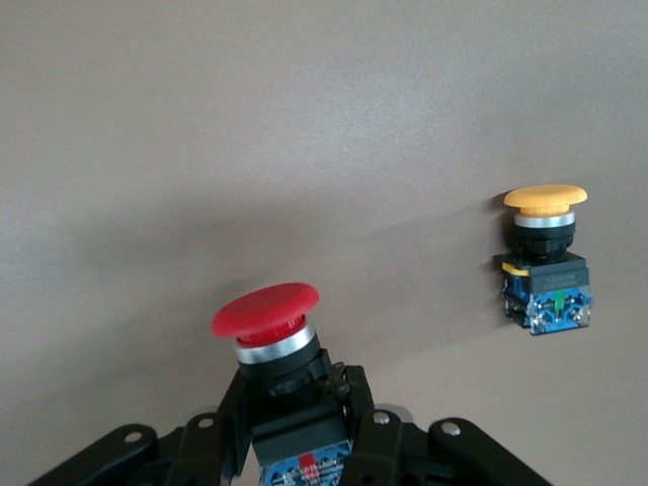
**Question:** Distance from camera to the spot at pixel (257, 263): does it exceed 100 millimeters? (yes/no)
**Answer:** Yes.

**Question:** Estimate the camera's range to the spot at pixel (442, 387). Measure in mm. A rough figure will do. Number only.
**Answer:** 239

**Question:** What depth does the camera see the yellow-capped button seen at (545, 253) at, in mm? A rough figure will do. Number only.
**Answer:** 201

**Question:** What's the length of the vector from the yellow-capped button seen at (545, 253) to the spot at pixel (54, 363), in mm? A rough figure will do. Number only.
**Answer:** 274

